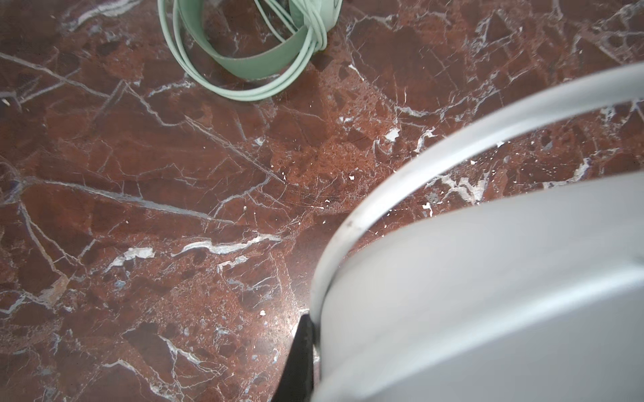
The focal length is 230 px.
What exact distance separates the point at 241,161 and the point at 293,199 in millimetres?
77

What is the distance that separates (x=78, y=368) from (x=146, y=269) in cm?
11.8

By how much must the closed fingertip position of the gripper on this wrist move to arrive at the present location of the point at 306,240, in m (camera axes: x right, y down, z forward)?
(-0.017, -0.004, 0.187)

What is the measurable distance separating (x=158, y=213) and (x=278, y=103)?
19.0cm

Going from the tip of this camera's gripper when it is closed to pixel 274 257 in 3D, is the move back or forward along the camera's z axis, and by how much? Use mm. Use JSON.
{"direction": "forward", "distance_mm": 181}

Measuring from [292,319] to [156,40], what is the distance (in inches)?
14.09

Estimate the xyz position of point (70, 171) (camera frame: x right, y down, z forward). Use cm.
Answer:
(-28.5, -3.1, 25.7)

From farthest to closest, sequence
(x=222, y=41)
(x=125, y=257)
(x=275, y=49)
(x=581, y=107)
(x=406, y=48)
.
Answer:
(x=406, y=48)
(x=222, y=41)
(x=125, y=257)
(x=275, y=49)
(x=581, y=107)

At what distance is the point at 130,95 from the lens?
0.268 meters

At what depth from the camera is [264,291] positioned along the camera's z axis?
27.2 centimetres

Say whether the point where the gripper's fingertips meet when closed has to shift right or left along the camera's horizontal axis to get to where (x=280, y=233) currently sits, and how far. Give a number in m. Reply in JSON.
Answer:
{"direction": "left", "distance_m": 0.048}

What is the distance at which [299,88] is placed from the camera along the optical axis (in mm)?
290

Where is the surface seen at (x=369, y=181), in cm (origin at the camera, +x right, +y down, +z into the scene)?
(6.3, -2.3, 29.4)

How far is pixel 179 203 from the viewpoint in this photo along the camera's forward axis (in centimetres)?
26.7

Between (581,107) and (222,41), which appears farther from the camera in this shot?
(222,41)

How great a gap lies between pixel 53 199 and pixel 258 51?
285 millimetres

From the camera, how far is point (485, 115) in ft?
1.042

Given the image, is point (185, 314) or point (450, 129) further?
point (450, 129)

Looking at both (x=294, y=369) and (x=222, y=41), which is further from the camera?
(x=222, y=41)

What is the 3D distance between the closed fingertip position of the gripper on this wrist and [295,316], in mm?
200

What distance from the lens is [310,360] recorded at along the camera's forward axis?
0.071 m

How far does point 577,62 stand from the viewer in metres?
0.339

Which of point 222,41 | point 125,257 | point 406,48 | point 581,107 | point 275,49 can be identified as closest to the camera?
point 581,107

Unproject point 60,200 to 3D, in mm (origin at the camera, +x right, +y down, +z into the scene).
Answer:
(-294, 0, 254)

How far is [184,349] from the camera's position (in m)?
0.259

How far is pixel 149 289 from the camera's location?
259 mm

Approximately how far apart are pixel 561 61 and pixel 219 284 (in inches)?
22.16
